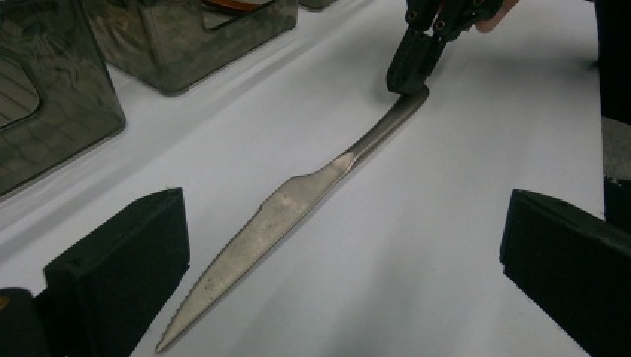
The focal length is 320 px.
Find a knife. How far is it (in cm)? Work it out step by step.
Pixel: (302, 191)
Edge pixels: (270, 197), (295, 223)
Apparent size = √((295 - 270)² + (223 - 197)²) = 36 px
True size ≈ 1.9 cm
Depth = focal length × true size / apparent size = 320 × 1.9 / 36 = 16.9 cm
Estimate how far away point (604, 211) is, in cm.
19.1
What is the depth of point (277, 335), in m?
0.126
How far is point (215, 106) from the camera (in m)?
0.212
